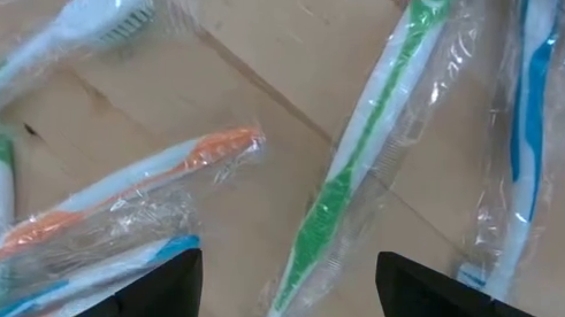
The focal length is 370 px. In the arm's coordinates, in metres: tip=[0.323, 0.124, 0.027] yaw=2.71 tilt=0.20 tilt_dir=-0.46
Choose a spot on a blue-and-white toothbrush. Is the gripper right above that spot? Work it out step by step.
Blue-and-white toothbrush: pixel (537, 38)
Going straight down, the gripper lands at: (300, 224)
Error right in the image ~ 0.064 m
Error up in the image ~ 0.062 m
Image right, in the arm's axes = (cos(yaw), sin(yaw)) = (cos(2.71), sin(2.71)) = (-0.908, 0.418)
Image up, in the arm's axes = (-sin(yaw), cos(yaw)) = (-0.418, -0.908)
Move = error right * image right + error up * image up = 0.064 * (-0.908, 0.418) + 0.062 * (-0.418, -0.908) = (-0.084, -0.030) m
New position = tip + move = (0.323, 0.124) + (-0.084, -0.030) = (0.239, 0.094) m
Distance to move = sqrt((-0.084)**2 + (-0.030)**2) = 0.089 m
Lined up (within 0.02 m)? 0.089 >= 0.02, so no
